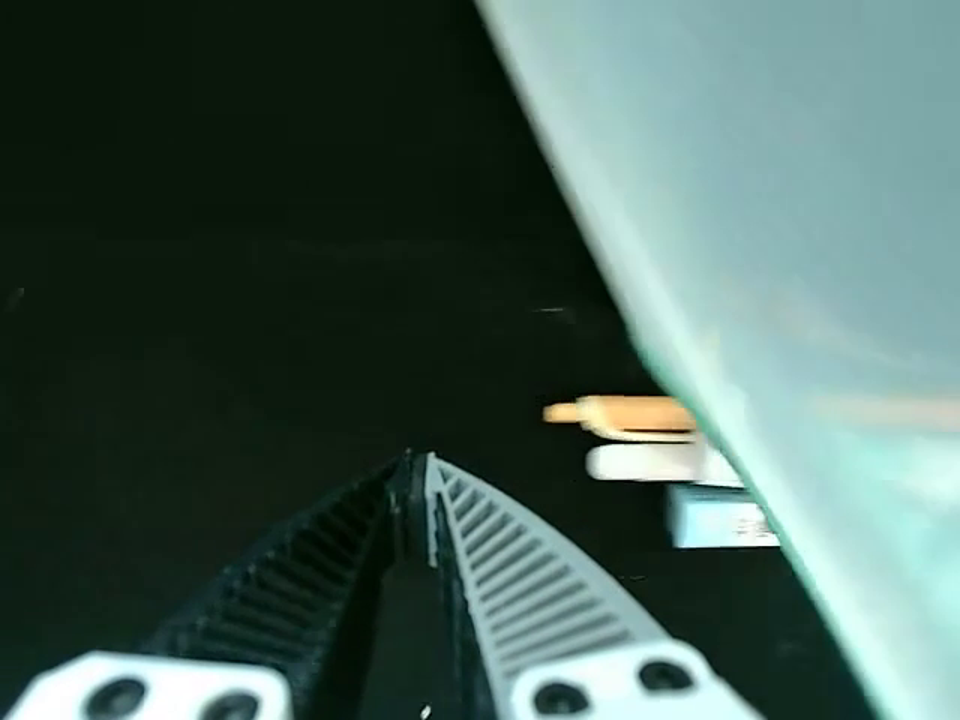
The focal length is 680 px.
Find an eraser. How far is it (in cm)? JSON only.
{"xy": [720, 519], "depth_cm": 22.6}
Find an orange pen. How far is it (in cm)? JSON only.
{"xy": [630, 413], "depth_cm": 21.8}
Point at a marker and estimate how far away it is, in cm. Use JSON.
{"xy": [653, 464], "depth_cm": 22.3}
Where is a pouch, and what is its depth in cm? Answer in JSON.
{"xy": [780, 225], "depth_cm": 20.6}
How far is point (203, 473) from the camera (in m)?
0.228
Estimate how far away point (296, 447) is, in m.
0.225
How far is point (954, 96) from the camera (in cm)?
19.6
